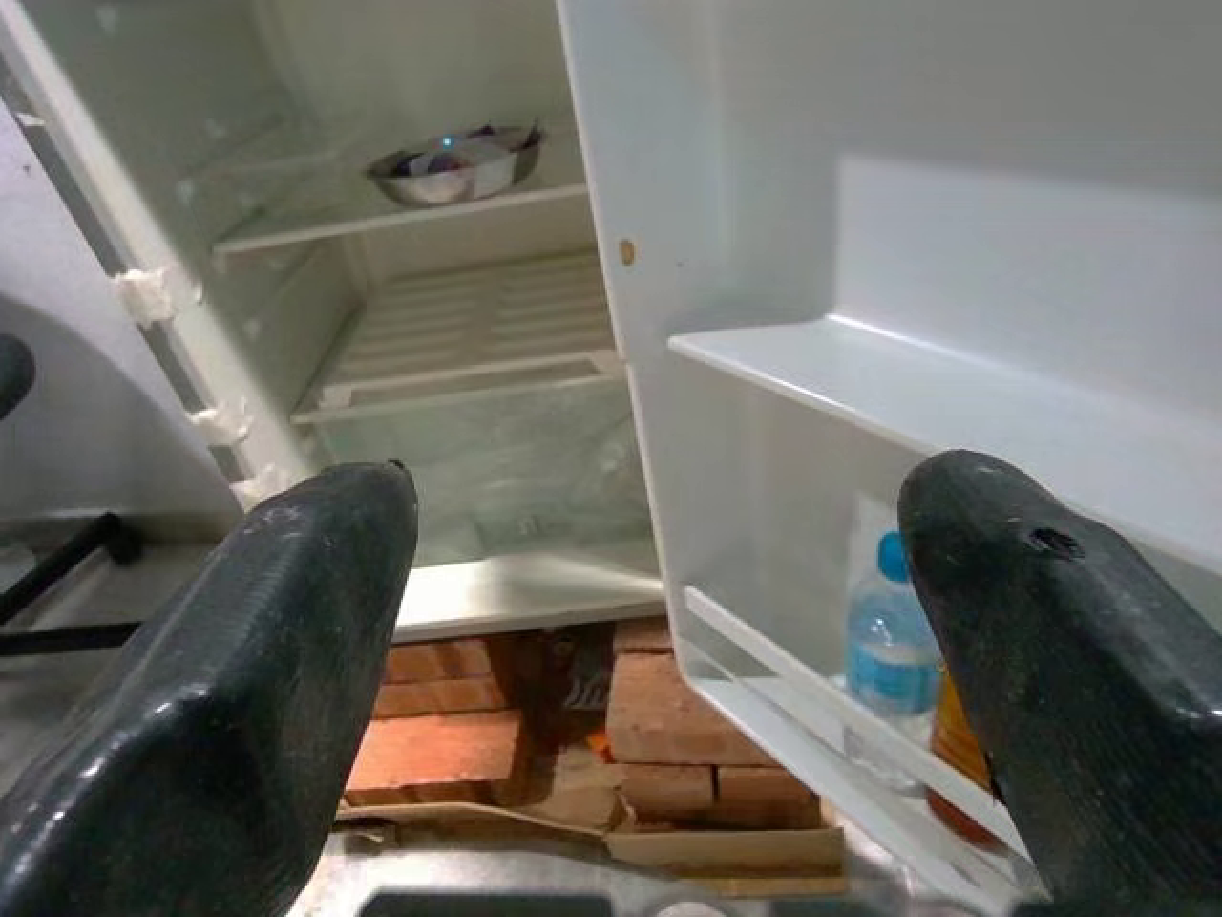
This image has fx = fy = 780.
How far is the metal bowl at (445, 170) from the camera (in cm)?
64.5
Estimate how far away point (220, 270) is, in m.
0.69
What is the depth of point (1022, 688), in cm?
7.5
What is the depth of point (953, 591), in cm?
8.9
